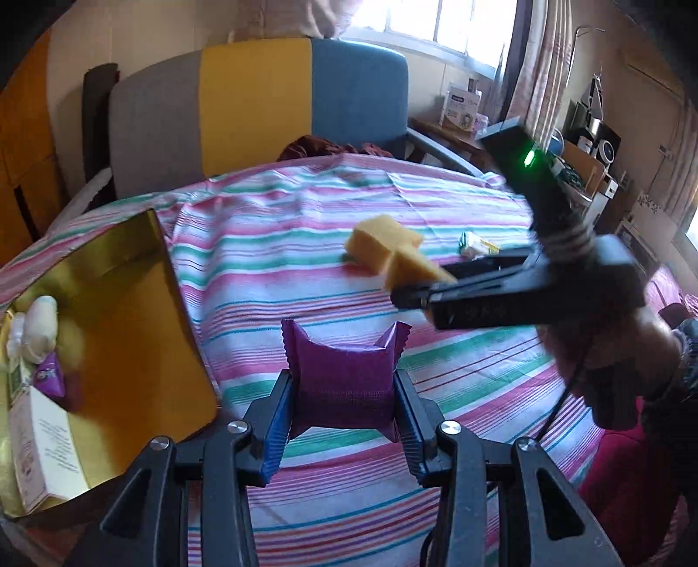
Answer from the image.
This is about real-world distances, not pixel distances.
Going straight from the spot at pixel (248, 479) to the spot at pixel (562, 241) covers 0.156 m.
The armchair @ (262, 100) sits 0.657 m from the camera.
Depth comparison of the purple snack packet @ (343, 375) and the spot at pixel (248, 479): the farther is the purple snack packet @ (343, 375).
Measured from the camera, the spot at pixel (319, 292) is 0.250 m away.
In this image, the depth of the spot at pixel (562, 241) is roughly 0.094 m.
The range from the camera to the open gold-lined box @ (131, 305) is 0.214 m.
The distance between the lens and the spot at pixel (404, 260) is 0.193 m.
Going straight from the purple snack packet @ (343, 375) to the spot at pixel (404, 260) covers 0.117 m.
